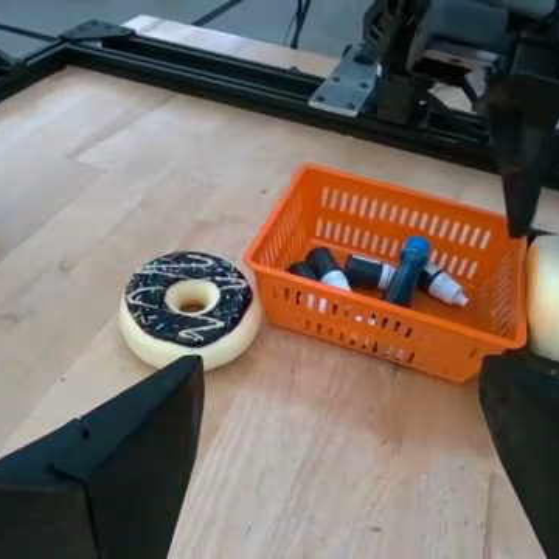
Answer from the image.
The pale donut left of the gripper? No.
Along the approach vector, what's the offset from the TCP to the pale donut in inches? 5.5 inches.
